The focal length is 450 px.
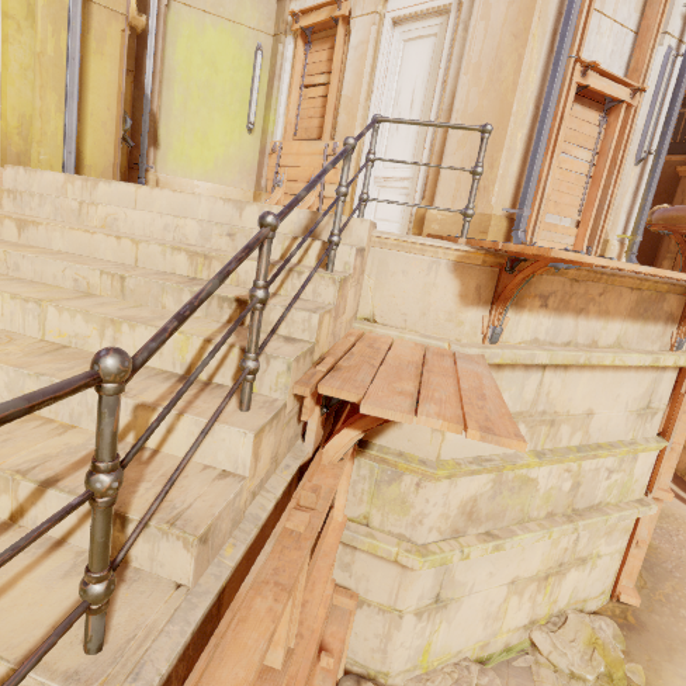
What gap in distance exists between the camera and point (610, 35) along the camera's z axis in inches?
276

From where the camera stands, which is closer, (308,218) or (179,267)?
(179,267)

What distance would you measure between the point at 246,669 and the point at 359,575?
12.4 feet

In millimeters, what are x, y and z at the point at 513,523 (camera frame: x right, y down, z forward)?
(1985, 2099, 5474)

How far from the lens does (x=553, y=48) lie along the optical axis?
20.3 feet

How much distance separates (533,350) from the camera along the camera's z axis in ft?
15.2

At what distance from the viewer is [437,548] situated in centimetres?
481

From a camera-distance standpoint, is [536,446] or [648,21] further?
[648,21]

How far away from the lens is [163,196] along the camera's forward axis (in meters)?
4.46

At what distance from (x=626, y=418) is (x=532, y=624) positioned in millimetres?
3042

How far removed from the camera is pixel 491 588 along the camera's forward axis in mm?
5640

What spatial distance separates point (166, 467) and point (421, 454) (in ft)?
10.1

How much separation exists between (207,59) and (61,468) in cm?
946

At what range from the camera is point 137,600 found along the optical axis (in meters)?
1.64

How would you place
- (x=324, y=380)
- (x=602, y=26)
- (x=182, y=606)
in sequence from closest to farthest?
(x=182, y=606), (x=324, y=380), (x=602, y=26)

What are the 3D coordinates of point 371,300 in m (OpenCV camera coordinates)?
(0.28, -0.44, 4.52)

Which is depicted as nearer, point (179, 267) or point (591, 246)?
point (179, 267)

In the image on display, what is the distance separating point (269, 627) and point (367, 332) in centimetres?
292

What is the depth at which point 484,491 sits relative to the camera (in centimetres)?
504

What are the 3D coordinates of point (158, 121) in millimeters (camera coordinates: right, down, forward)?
(-3711, -4446, 8644)

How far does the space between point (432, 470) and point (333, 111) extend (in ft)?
23.6

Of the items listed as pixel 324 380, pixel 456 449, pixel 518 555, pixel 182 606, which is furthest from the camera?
pixel 518 555

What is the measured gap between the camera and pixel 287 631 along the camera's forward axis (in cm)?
248
